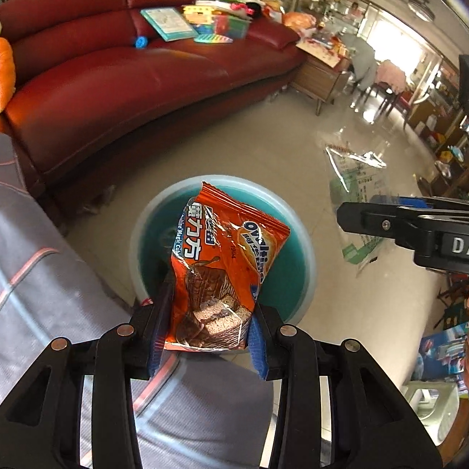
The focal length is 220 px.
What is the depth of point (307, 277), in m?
0.255
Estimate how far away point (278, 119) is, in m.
1.215
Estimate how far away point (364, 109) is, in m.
1.973
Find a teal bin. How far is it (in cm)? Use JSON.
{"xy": [287, 289], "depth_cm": 29.6}
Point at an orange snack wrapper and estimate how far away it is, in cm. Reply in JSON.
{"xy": [227, 245], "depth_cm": 9.4}
